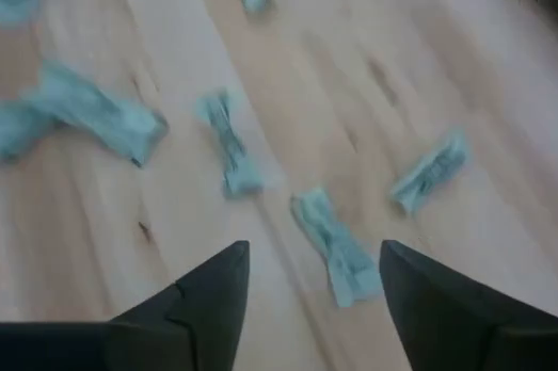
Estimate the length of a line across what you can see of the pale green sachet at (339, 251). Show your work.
Physical size ≈ 5.8 cm
Endpoints: (310, 192), (363, 299)
Size in pixels = sqrt((363 - 310)^2 + (299 - 192)^2) = 119 px
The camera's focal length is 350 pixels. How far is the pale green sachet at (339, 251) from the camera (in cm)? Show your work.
Depth = focal length * physical size / size in pixels = 350 * 5.8 / 119 = 17.1 cm
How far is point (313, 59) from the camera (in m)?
0.209
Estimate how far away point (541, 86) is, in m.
0.222
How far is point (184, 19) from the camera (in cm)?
20.9
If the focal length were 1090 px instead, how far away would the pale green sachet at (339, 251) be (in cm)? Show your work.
Depth = focal length * physical size / size in pixels = 1090 * 5.8 / 119 = 53.1 cm
